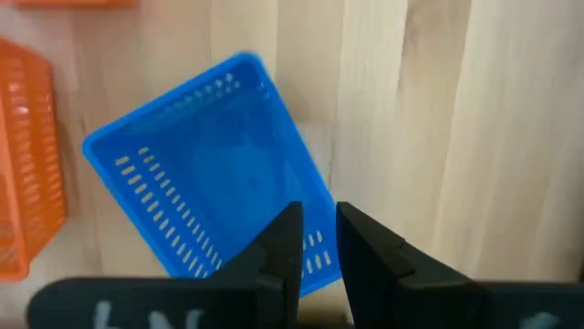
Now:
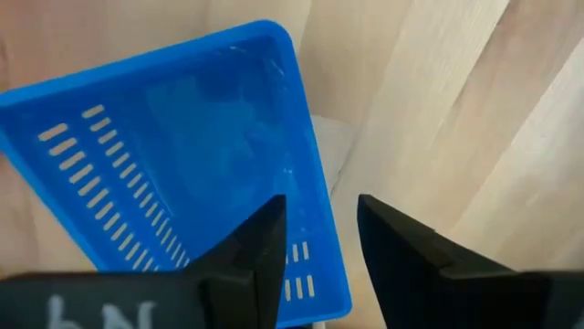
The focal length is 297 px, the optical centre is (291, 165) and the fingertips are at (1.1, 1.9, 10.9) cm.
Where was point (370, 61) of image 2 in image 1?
[326, 73]
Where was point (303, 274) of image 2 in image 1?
[320, 252]
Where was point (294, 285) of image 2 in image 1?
[314, 261]
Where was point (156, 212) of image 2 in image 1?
[194, 224]
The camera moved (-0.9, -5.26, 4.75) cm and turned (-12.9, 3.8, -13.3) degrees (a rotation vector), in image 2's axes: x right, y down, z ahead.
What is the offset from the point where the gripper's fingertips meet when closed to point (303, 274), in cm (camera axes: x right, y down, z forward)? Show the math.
Same point in image 1: (320, 252)
Lens distortion: small
With the camera's turn undone = (320, 252) rotated by (12.9, -3.8, 13.3) degrees = (287, 185)
Parallax in y = 185 - 274 = -89 px
Pixels from centre = 185 - 165 = 20 px
Depth = (focal length × move down - pixels from centre × move ahead) / parallax = (297 × (-5.26) - 20 × 4.75) / (-89) = (-1562.22 - 95) / (-89) = -1657.22 / (-89) = 18.6 cm
Right of the camera = (x - centre x) × depth / focal length = (303 - 291) × 18.6 / 297 = 0.8 cm
Down from the camera = (y - centre y) × depth / focal length = (274 - 165) × 18.6 / 297 = 6.8 cm
Offset = (right, down, depth) - fingertips = (0.8, 6.8, 18.6) - (1.1, 1.9, 10.9) = (-0.3, 4.9, 7.7) cm
Between the fingers? no
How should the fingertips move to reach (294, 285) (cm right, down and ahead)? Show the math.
Same point in image 1: (314, 261)
Lens distortion: small
With the camera's turn undone = (314, 261) rotated by (12.9, -3.8, 13.3) degrees = (280, 192)
Parallax in y = 192 - 285 = -93 px
Pixels from centre = 192 - 165 = 27 px
Depth = (focal length × move down - pixels from centre × move ahead) / parallax = (297 × (-5.26) - 27 × 4.75) / (-93) = (-1562.22 - 128.25) / (-93) = -1690.47 / (-93) = 18.2 cm
Right of the camera = (x - centre x) × depth / focal length = (294 - 291) × 18.2 / 297 = 0.2 cm
Down from the camera = (y - centre y) × depth / focal length = (285 - 165) × 18.2 / 297 = 7.4 cm
Offset = (right, down, depth) - fingertips = (0.2, 7.4, 18.2) - (1.1, 1.9, 10.9) = (-0.9, 5.5, 7.3) cm
Between the fingers? no
